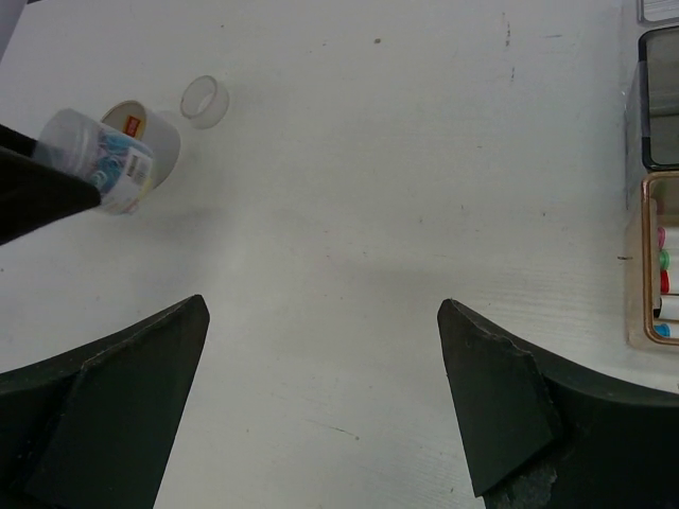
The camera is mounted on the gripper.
In the comparison between the spot at [162, 33] and the spot at [448, 256], the closer to the camera is the spot at [448, 256].
In the comparison between the spot at [27, 120] and the spot at [100, 327], the closer to the camera is the spot at [100, 327].
In the comparison between the spot at [122, 299] and the spot at [410, 21], the closer to the camera is the spot at [410, 21].
